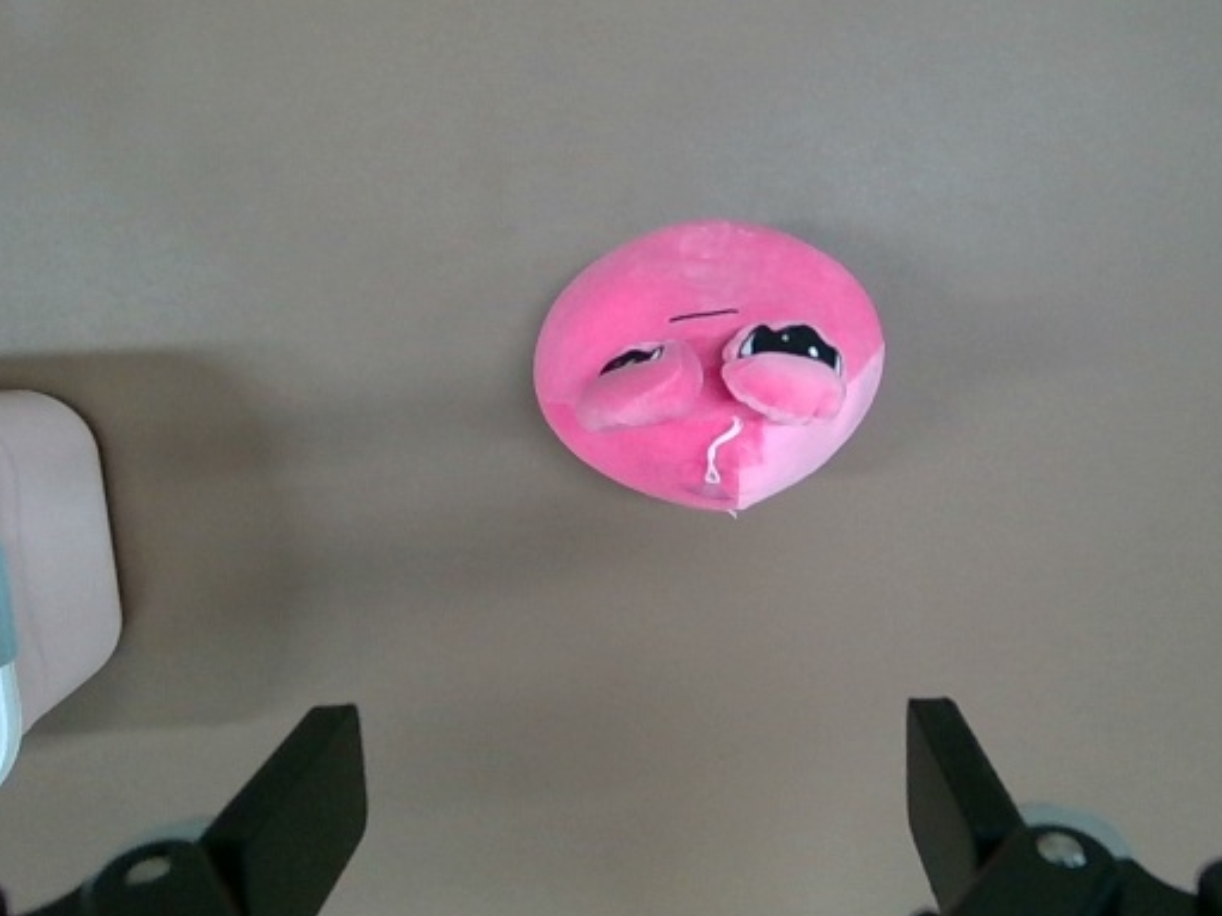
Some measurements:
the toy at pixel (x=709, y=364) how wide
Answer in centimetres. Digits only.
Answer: 17.8
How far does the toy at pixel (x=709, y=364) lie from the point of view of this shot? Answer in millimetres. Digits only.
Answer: 441
